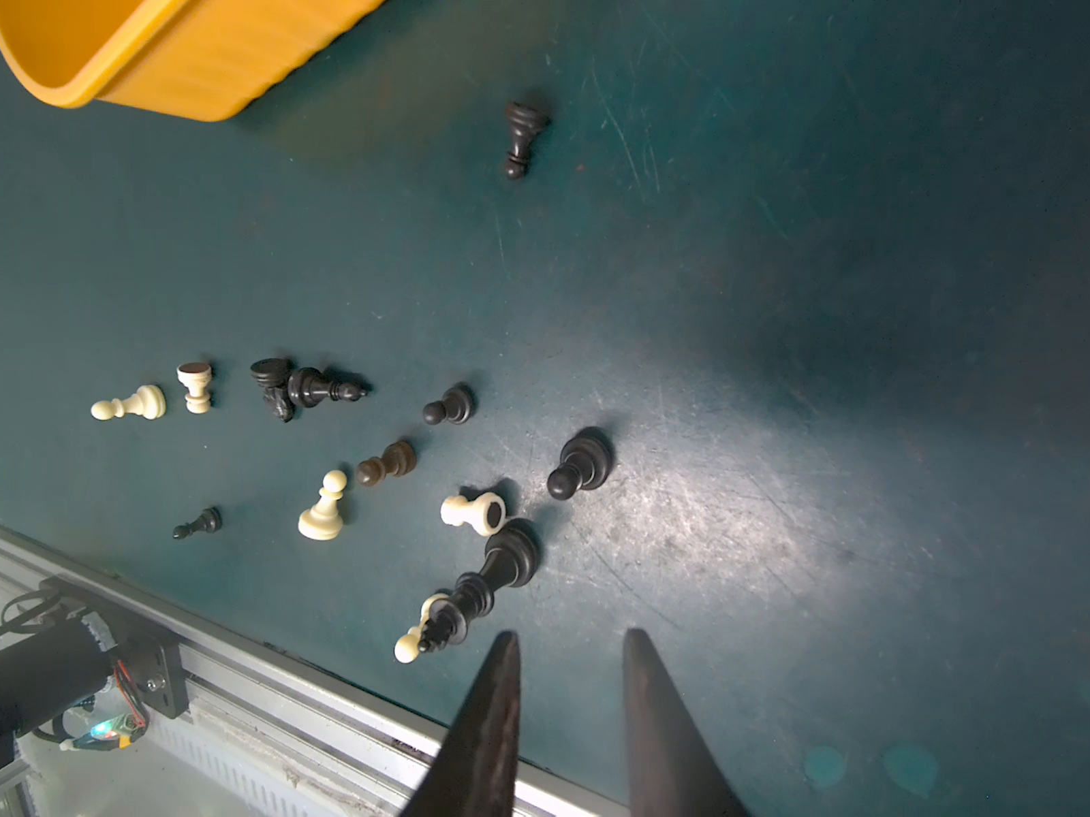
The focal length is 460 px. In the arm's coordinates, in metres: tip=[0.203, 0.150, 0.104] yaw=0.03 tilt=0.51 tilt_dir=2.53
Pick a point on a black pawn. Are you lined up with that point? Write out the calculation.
Black pawn: at (455, 406)
Going straight down, the gripper lands at: (660, 497)
Gap right in the image ≈ -0.090 m
Gap up in the image ≈ 0.029 m
Image right, in the arm's axes = (cos(yaw), sin(yaw)) = (cos(0.03), sin(0.03)) = (1.000, 0.030)
Image up, in the arm's axes = (-sin(yaw), cos(yaw)) = (-0.030, 1.000)
Move = gap right × image right + gap up × image up = -0.090 × (1.000, 0.030) + 0.029 × (-0.030, 1.000) = (-0.091, 0.026) m
New position = tip + move = (0.203, 0.150) + (-0.091, 0.026) = (0.112, 0.176) m
Distance to move = √((-0.091)² + 0.026²) = 0.095 m
Lined up (within 0.02 m)? 0.095 ≥ 0.02, so no
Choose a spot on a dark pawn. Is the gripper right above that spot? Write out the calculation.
Dark pawn: at (528, 123)
Going straight down, the gripper lands at: (660, 497)
Gap right in the image ≈ -0.051 m
Gap up in the image ≈ 0.132 m
Image right, in the arm's axes = (cos(yaw), sin(yaw)) = (cos(0.03), sin(0.03)) = (1.000, 0.030)
Image up, in the arm's axes = (-sin(yaw), cos(yaw)) = (-0.030, 1.000)
Move = gap right × image right + gap up × image up = -0.051 × (1.000, 0.030) + 0.132 × (-0.030, 1.000) = (-0.055, 0.130) m
New position = tip + move = (0.203, 0.150) + (-0.055, 0.130) = (0.148, 0.280) m
Distance to move = √((-0.055)² + 0.130²) = 0.141 m
Lined up (within 0.02 m)? 0.141 ≥ 0.02, so no
